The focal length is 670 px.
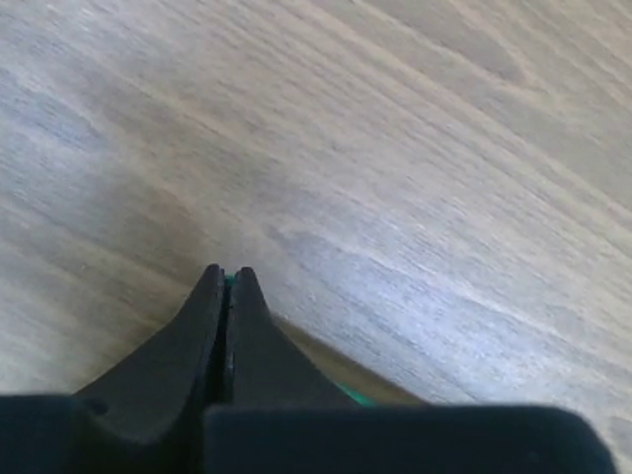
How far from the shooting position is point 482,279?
7.79 inches

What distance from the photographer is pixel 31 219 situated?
0.17 meters

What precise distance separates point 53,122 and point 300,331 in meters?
0.09

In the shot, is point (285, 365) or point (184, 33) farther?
point (184, 33)

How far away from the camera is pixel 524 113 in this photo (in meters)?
0.19

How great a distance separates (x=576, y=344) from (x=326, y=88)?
0.11m

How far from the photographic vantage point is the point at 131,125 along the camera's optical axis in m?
0.17

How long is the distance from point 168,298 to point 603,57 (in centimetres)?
14.0

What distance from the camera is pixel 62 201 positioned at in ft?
0.55

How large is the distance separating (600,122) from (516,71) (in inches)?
1.19

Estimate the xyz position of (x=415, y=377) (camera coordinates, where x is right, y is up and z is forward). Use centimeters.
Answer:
(2.8, -4.0, 19.8)

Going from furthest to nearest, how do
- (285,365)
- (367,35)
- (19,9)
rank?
(367,35)
(19,9)
(285,365)

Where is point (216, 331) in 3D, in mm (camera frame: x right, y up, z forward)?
(-16, -15, 106)

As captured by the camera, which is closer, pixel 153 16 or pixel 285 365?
pixel 285 365

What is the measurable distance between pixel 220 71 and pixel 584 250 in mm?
118

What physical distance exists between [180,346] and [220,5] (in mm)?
103

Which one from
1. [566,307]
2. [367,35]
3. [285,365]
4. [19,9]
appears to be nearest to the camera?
[285,365]

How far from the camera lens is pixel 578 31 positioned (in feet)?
0.63

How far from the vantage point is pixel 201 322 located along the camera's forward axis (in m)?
0.11

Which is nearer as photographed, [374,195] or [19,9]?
[19,9]

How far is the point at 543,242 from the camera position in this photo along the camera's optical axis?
20.0 cm

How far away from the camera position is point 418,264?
7.57 inches

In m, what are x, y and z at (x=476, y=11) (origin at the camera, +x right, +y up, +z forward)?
(0.044, 0.062, 0.184)
